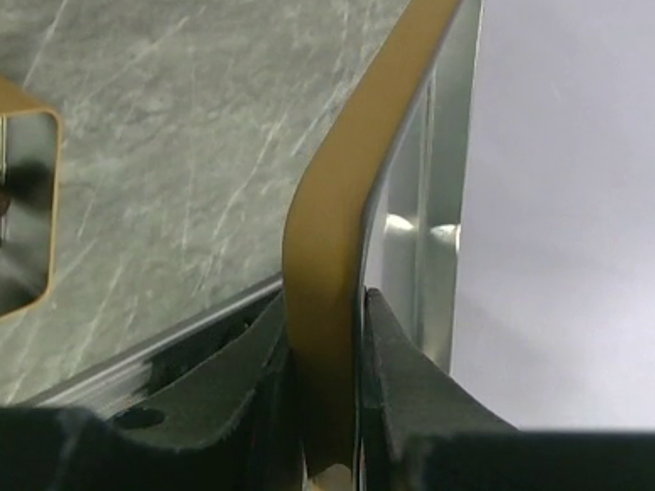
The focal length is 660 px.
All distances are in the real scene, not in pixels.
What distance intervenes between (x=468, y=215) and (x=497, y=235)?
0.04 m

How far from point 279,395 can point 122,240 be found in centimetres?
40.1

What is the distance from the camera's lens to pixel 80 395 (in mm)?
518

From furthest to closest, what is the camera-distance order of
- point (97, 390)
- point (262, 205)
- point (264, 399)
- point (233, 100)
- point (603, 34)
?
point (603, 34) > point (262, 205) > point (97, 390) > point (233, 100) > point (264, 399)

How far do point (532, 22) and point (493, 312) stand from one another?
0.35 m

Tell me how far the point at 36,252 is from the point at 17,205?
1.06 inches

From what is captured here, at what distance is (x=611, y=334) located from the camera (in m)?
0.73

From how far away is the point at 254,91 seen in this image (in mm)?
503

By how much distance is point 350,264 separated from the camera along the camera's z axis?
9.6 cm

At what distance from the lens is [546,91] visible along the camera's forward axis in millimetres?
695

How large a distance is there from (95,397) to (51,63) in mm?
283

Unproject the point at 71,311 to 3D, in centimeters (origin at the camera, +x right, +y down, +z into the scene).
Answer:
(-17.5, 4.5, 46.3)

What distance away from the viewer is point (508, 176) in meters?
0.75

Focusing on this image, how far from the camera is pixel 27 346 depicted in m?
0.45

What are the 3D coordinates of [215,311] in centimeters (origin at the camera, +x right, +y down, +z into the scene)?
(-10.3, 6.0, 62.1)

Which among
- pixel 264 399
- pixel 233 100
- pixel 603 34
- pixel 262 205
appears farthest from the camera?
pixel 603 34

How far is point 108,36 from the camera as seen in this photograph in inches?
14.71

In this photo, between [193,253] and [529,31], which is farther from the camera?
[529,31]

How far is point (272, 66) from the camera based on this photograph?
0.51m

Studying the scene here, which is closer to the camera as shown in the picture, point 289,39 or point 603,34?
point 289,39

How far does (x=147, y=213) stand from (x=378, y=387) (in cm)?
41.2

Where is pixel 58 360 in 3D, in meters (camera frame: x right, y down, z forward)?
(-0.188, 0.080, 0.476)

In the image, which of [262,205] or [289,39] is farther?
[262,205]
